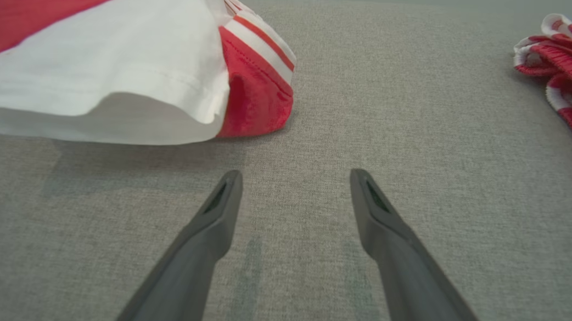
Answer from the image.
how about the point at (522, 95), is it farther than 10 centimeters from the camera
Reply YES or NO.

YES.

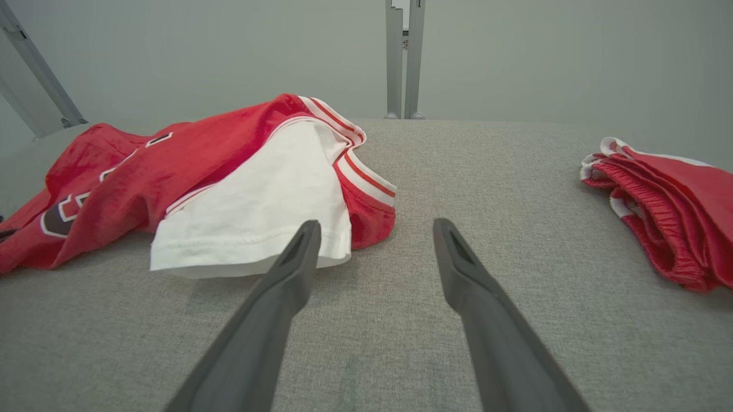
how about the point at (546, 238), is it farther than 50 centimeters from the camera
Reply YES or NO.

NO.

